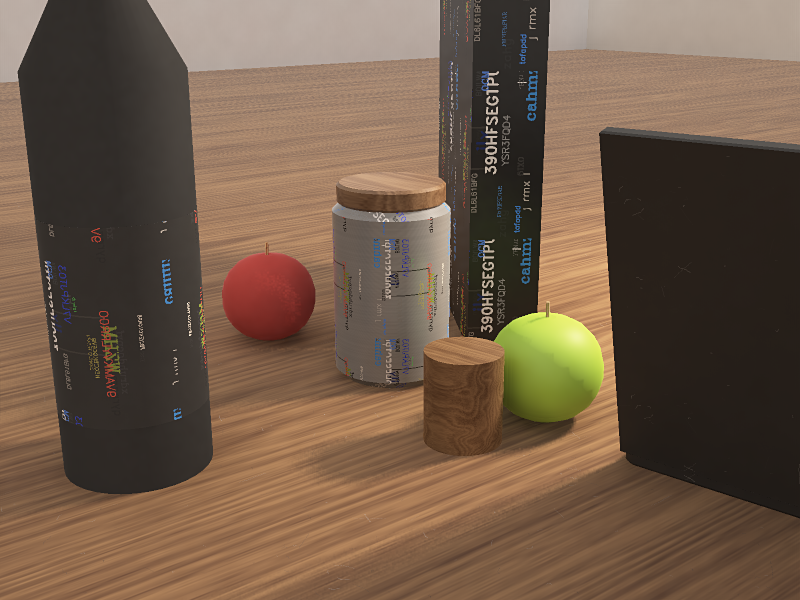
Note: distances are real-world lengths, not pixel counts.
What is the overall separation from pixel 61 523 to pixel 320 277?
0.48 m

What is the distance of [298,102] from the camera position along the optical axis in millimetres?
2490

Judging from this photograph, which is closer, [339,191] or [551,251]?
[339,191]

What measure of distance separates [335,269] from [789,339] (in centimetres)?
32.7

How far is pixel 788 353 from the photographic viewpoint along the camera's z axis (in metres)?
0.49

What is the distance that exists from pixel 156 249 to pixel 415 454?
20.2cm

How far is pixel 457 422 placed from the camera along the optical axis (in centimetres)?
59.8

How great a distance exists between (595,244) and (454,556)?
66.2 cm

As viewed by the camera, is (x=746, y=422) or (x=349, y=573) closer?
(x=349, y=573)

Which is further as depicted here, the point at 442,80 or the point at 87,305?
the point at 442,80

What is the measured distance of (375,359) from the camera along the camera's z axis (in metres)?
0.70

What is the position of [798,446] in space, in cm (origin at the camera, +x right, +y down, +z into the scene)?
(20.6, 7.6, 51.0)

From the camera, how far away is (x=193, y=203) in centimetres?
55.1

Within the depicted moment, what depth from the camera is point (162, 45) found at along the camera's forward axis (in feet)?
1.69

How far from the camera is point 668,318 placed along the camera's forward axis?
0.52m

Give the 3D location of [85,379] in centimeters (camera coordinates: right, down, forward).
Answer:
(-17.3, 4.4, 54.1)

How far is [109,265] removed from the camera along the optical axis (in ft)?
1.70
